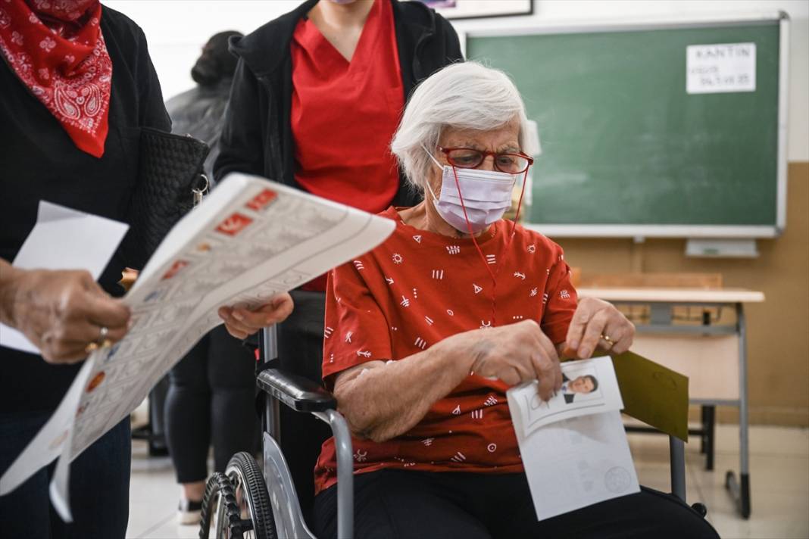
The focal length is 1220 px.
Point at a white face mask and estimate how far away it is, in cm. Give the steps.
Location: (473, 196)
Edge pixels: (429, 193), (510, 199)
Size in pixels = √((510 - 429)² + (199 - 193)²) = 81 px
Physical size ≈ 13.1 cm
Depth = focal length · physical size / size in pixels = 1220 · 13.1 / 81 = 197.3 cm
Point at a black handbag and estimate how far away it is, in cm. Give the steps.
Location: (163, 190)
Edge pixels: (134, 267), (181, 135)
Size in pixels = √((181 - 134)² + (267 - 135)²) = 140 px
Physical size ≈ 19.9 cm
Depth = focal length · physical size / size in pixels = 1220 · 19.9 / 140 = 173.4 cm
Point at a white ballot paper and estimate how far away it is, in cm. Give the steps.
Location: (574, 440)
Edge pixels: (573, 362), (574, 509)
Size in pixels = √((574 - 573)² + (509 - 362)²) = 147 px
Physical size ≈ 20.2 cm
Depth = focal length · physical size / size in pixels = 1220 · 20.2 / 147 = 167.6 cm
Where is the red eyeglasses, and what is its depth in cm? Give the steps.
Location: (479, 156)
Edge pixels: (438, 148), (532, 164)
Size in pixels = √((532 - 438)² + (164 - 148)²) = 95 px
Physical size ≈ 15.5 cm
Depth = focal length · physical size / size in pixels = 1220 · 15.5 / 95 = 199.1 cm
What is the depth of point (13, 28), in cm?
159.0
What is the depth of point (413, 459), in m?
1.887
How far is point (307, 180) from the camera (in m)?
2.429
